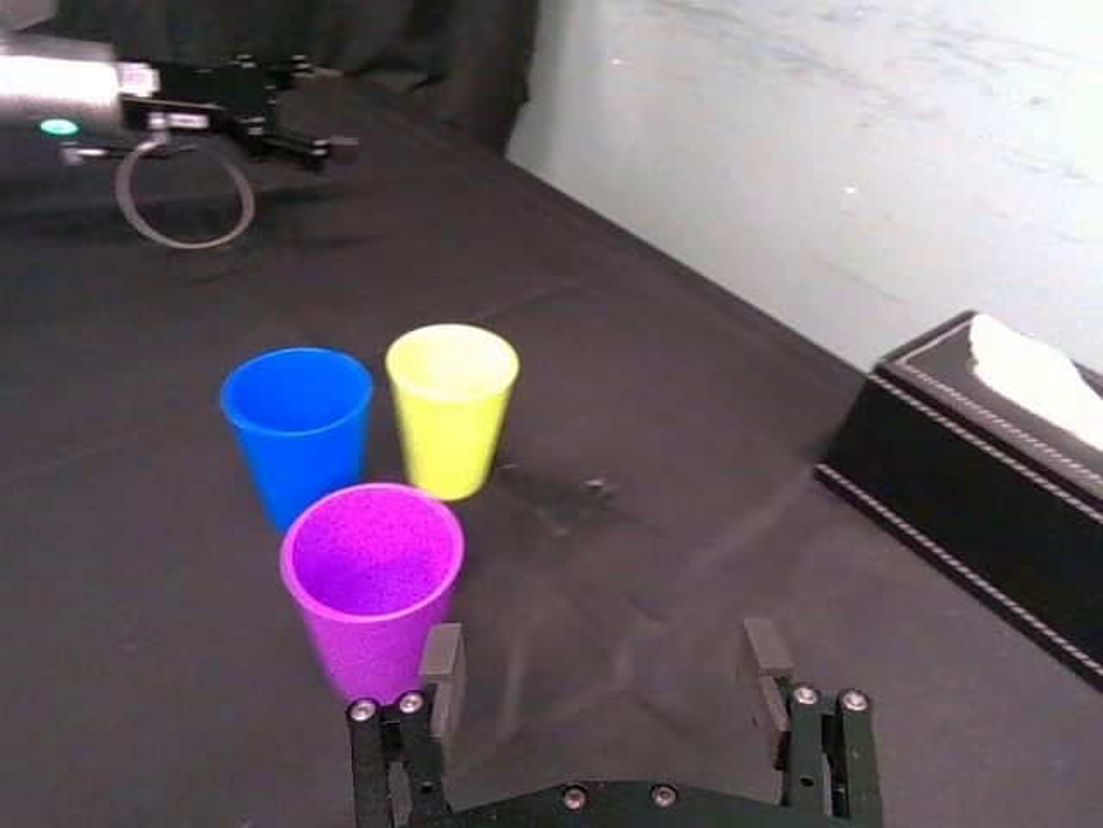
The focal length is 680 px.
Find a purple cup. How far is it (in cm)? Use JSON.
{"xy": [374, 578], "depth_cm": 30.5}
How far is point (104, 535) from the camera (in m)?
0.332
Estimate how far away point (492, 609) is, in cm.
33.5
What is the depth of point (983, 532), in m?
0.368
